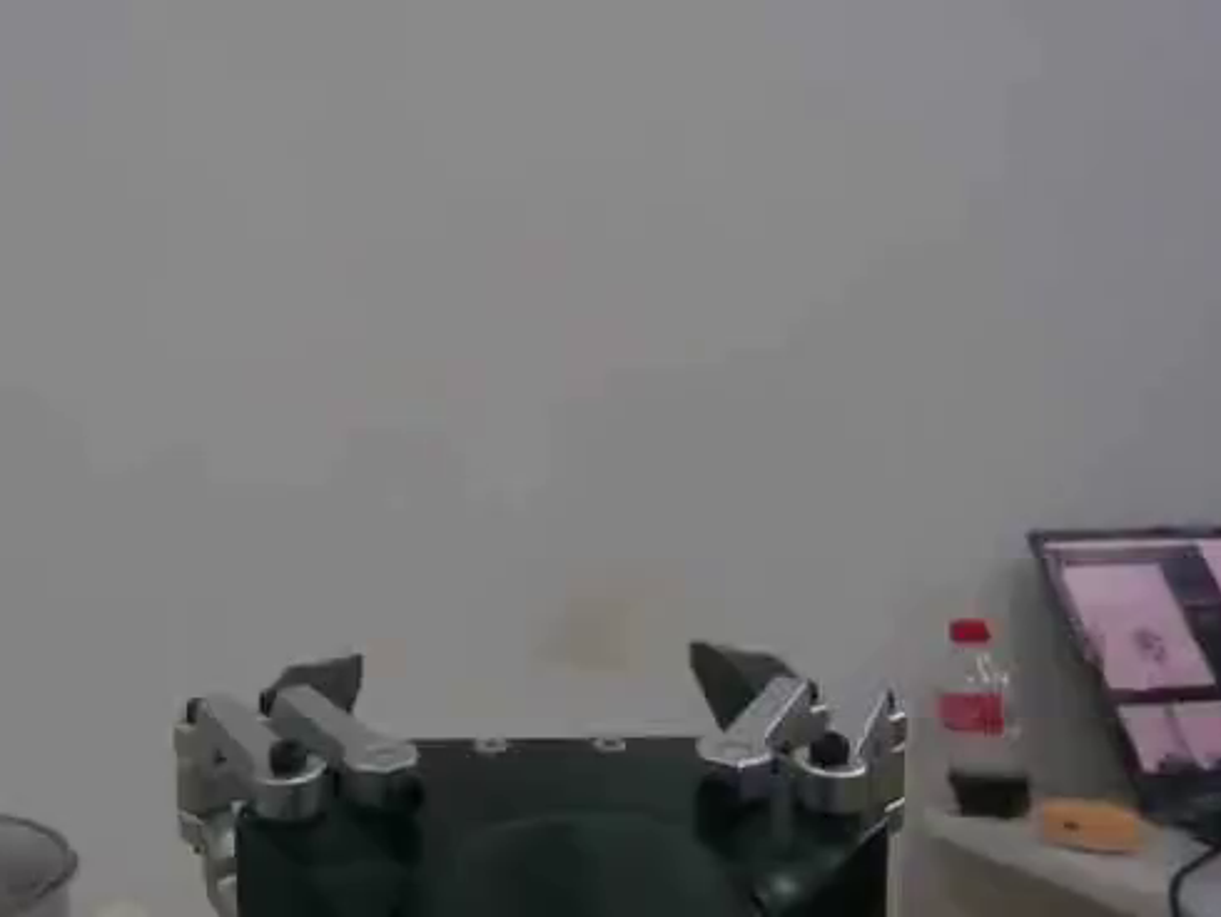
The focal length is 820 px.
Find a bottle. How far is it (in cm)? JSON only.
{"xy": [988, 776], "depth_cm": 70.9}
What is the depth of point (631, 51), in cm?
81.1
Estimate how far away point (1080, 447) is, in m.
0.86
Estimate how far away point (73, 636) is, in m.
0.68
